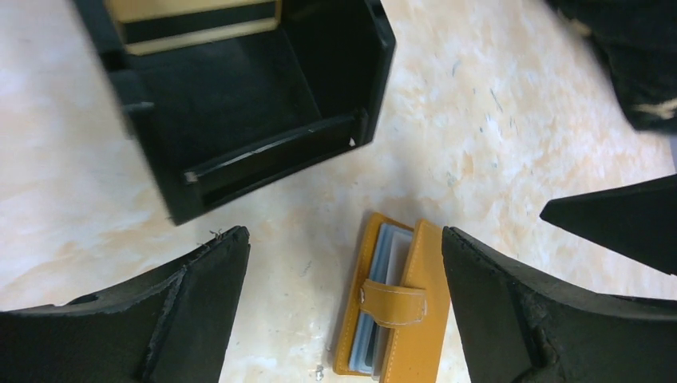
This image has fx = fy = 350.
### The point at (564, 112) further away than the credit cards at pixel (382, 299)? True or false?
True.

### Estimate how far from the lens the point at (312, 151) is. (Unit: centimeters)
It's about 18.5 cm away.

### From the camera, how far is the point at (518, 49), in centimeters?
Looks like 34.5 cm.

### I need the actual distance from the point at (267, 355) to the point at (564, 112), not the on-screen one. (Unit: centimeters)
It comes to 38.3 cm.

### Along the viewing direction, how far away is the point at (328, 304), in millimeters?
It's roughly 219 mm from the lens.

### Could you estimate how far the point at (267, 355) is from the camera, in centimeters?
About 19.7 cm from the camera.

